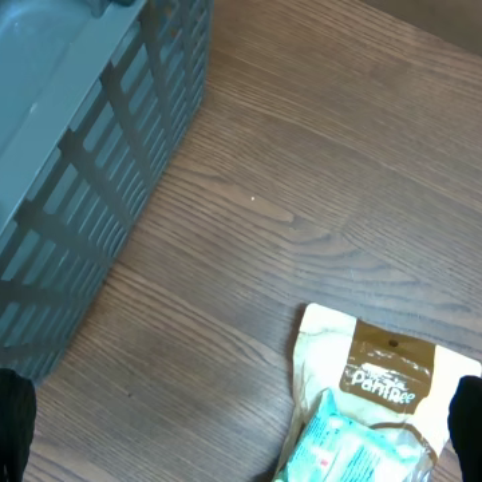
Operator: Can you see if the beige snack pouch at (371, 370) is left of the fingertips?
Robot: nope
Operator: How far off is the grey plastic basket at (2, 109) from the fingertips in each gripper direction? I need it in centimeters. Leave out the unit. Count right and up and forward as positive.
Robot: (-23.3, 0.2, 37.1)
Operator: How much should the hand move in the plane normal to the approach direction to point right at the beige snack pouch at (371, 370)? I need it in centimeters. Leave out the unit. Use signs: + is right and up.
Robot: (11.1, -18.0)
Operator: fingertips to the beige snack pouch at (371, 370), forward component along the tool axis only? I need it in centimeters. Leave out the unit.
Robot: 20.4
